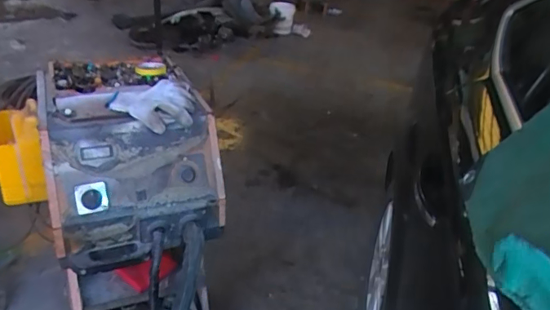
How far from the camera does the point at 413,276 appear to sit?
1437mm

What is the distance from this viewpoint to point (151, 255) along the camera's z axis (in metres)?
1.048

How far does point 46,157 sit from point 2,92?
6.141 ft

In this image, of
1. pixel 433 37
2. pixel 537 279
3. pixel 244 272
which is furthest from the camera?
pixel 433 37

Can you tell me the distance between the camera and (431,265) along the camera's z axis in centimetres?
141.0

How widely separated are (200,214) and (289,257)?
95.5 centimetres

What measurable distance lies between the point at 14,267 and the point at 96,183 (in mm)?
957

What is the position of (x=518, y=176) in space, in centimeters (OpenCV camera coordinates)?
(33.6, 3.0, 65.2)

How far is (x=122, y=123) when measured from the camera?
3.321 ft

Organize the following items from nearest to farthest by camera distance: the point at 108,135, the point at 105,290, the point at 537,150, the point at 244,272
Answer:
the point at 537,150 < the point at 108,135 < the point at 105,290 < the point at 244,272

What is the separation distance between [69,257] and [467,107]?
7.237ft

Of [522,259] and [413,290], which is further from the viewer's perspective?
[413,290]

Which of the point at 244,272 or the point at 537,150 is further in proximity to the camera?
the point at 244,272

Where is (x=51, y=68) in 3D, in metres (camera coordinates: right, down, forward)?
(-0.554, -0.213, 1.170)

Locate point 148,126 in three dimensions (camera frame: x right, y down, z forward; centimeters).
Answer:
(-27.7, -6.3, 103.1)

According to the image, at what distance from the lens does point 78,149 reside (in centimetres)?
98.1

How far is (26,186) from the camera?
3.573 feet

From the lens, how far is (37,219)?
148.5 centimetres

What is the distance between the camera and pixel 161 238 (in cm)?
102.7

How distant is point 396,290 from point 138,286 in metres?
0.780

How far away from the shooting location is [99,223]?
1.016m

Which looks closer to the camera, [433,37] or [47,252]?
[47,252]

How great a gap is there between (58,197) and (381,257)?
1.017 metres
